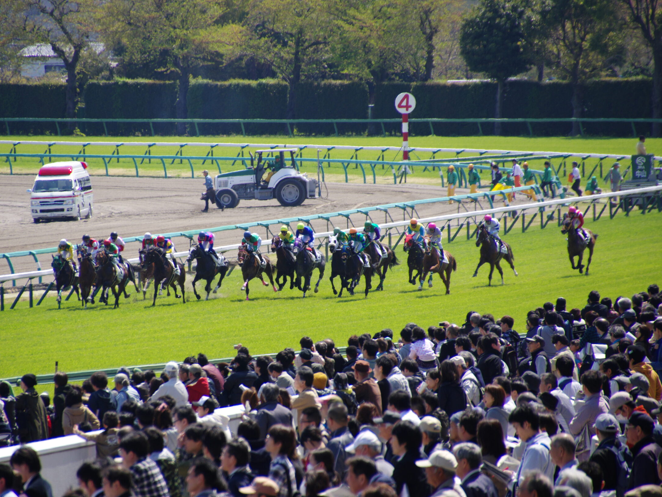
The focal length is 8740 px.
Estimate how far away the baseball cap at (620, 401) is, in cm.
8050.0
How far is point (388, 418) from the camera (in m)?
83.935
